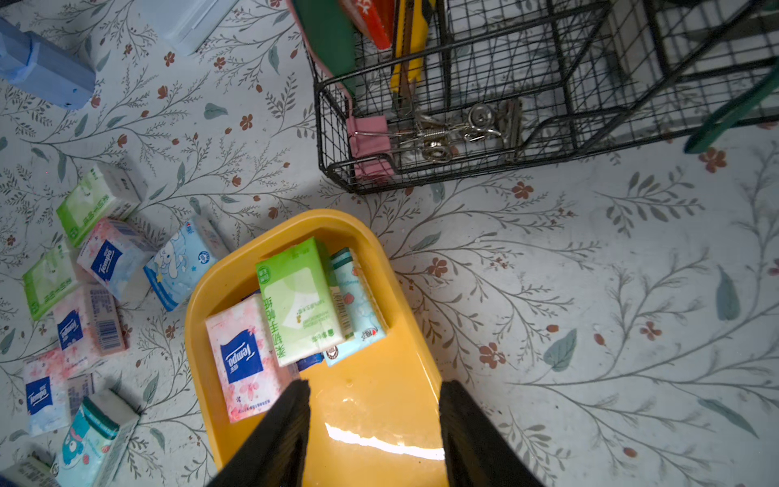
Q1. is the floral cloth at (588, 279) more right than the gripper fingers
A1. yes

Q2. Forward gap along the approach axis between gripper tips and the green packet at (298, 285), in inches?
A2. 4.0

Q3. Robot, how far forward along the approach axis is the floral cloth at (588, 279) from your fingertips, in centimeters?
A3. 11.6

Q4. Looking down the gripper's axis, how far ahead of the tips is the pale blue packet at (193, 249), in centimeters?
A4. 16.8

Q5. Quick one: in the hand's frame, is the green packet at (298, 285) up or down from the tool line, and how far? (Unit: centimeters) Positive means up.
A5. -2.9

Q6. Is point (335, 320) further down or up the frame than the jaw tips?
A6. up

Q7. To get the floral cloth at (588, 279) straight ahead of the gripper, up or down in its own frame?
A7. down

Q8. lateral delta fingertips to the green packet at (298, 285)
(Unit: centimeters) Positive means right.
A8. -5.8

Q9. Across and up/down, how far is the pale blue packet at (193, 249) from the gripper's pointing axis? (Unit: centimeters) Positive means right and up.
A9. [-17.9, -3.9]

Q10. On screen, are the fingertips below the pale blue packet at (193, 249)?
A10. yes

